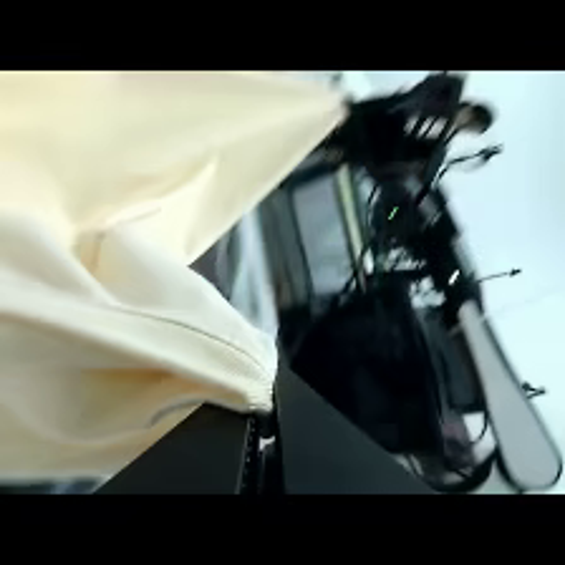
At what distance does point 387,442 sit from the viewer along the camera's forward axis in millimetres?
1646

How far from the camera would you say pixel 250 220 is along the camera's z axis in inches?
42.44

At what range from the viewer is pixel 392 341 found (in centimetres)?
173.5

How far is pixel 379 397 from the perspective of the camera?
1.71m

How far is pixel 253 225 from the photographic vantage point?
109.7 cm

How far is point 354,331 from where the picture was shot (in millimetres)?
1805
